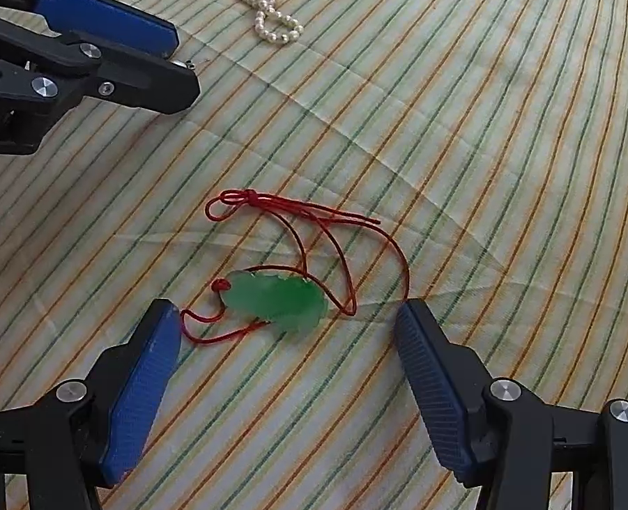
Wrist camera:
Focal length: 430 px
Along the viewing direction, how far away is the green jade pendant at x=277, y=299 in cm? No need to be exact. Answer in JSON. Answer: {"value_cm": 13}
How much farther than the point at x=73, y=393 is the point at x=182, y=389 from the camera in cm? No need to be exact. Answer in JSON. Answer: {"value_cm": 4}
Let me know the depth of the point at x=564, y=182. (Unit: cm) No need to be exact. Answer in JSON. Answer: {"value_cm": 13}
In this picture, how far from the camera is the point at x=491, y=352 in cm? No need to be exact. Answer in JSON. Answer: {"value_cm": 12}
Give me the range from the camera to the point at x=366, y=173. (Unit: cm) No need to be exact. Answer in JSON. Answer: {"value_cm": 14}
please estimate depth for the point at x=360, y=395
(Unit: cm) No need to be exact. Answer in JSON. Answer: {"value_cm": 12}
